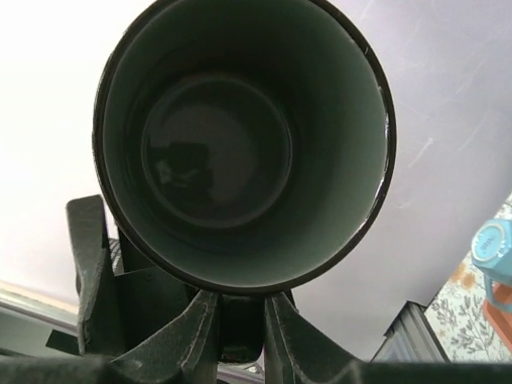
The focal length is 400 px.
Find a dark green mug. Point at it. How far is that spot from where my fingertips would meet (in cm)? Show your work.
Where the fingertips would meet: pixel (242, 289), depth ≈ 14.9 cm
Dark green mug: pixel (244, 123), depth ≈ 16.6 cm
Ahead = object depth - fingertip depth = 16.6 - 14.9 = 1.7 cm
Right of the fingertips ≈ 0.1 cm
Down from the fingertips ≈ -6.7 cm
Distance = √(ahead² + right² + down²) = √(1.7² + 0.1² + (-6.7)²) = 6.9 cm
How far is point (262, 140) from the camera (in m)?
0.168
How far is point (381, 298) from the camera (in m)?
0.782
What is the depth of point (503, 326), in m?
0.507
